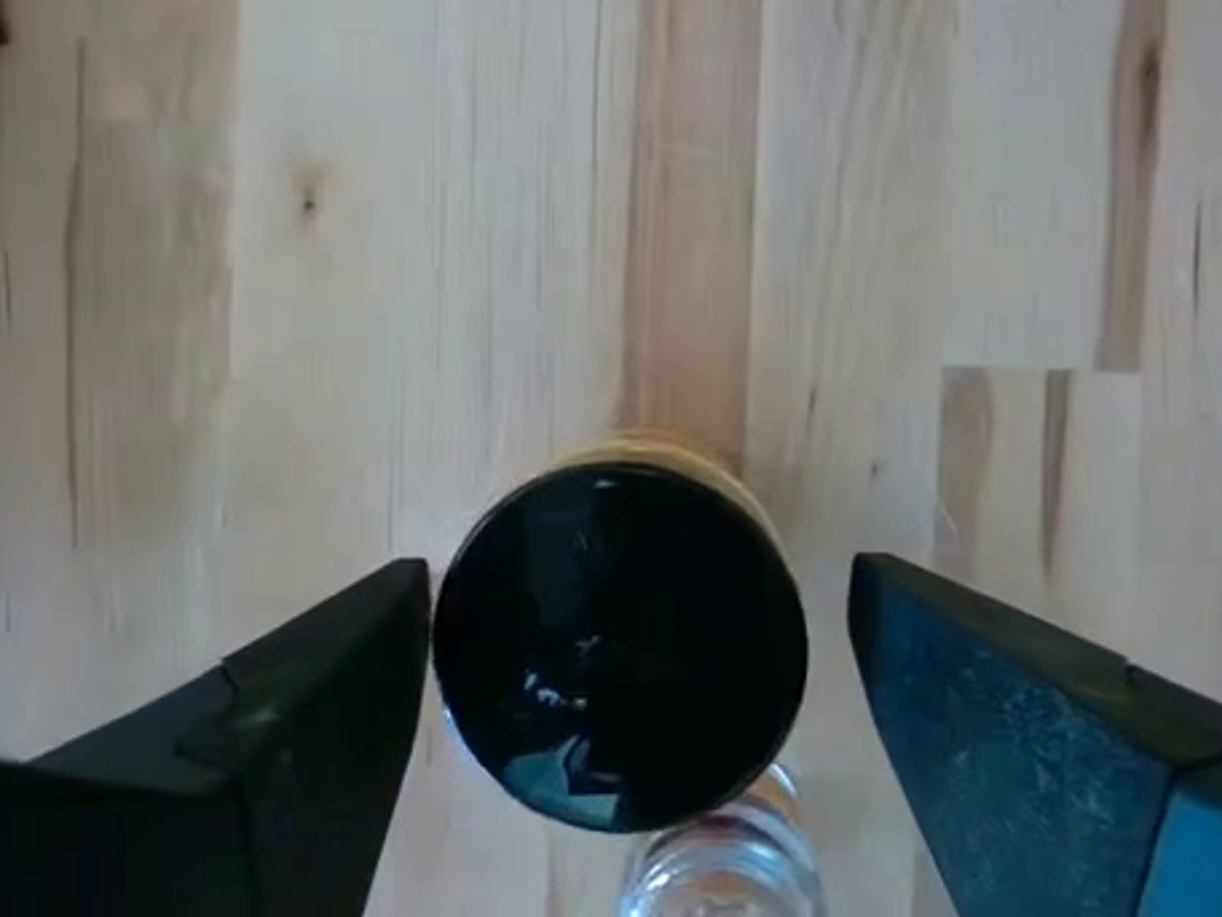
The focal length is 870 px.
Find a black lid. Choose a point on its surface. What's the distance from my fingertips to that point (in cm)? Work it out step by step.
Where the fingertips would meet: at (636, 593), depth ≈ 11.0 cm
Black lid: at (620, 644), depth ≈ 11.2 cm
Ahead = object depth − fingertip depth = 11.2 − 11.0 = 0.2 cm
Right of the fingertips ≈ -0.2 cm
Down from the fingertips ≈ 0.7 cm
Distance = √(ahead² + right² + down²) = √(0.2² + (-0.2)² + 0.7²) = 0.8 cm
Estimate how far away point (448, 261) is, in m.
0.216
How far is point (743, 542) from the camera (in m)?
0.111
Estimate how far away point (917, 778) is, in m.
0.089
